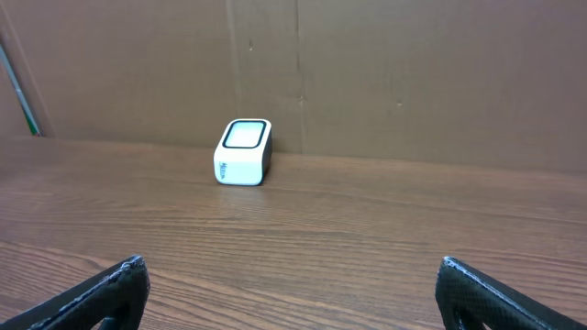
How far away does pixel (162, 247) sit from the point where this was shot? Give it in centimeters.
39.4
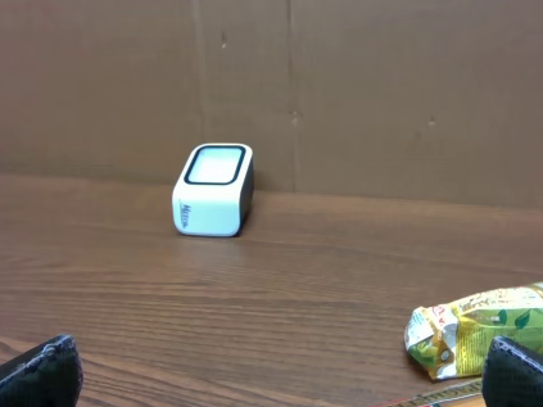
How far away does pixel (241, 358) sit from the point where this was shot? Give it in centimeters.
34.5
